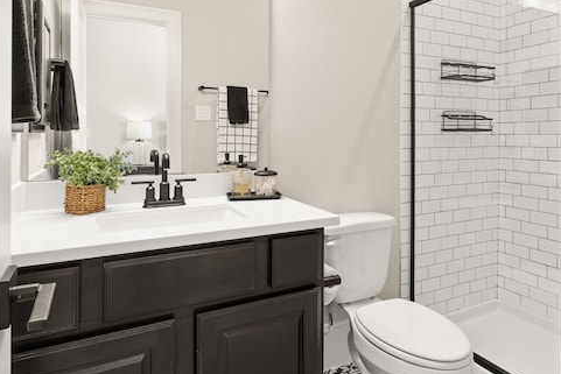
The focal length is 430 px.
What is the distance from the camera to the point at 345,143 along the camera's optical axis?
2.27 m

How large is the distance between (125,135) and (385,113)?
1.37 meters

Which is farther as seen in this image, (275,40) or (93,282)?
(275,40)

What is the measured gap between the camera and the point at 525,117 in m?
2.45

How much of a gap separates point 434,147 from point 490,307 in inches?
43.1

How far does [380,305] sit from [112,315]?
108cm

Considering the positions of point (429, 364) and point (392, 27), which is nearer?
point (429, 364)

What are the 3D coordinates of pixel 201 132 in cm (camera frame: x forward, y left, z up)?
(191, 35, 24)

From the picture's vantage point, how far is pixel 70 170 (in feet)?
5.11

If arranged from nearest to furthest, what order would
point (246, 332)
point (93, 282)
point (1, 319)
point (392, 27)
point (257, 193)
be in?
point (1, 319) → point (93, 282) → point (246, 332) → point (257, 193) → point (392, 27)

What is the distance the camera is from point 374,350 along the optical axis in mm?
1555

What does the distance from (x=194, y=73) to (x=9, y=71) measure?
124 cm

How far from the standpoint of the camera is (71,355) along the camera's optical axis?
3.68 feet

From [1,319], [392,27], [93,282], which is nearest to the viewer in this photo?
[1,319]

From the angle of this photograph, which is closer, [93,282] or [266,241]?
[93,282]

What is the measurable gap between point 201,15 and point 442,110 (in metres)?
1.49

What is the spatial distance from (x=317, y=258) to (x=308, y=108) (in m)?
0.94

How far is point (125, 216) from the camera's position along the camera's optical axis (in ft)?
5.19

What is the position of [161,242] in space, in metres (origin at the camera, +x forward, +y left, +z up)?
(1.20, 0.33, -0.15)

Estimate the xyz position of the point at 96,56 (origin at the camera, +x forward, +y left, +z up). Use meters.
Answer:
(1.73, 0.72, 0.52)

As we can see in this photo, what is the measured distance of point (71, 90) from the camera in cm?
160

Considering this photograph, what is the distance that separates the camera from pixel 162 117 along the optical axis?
183 cm

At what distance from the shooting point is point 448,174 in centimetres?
256
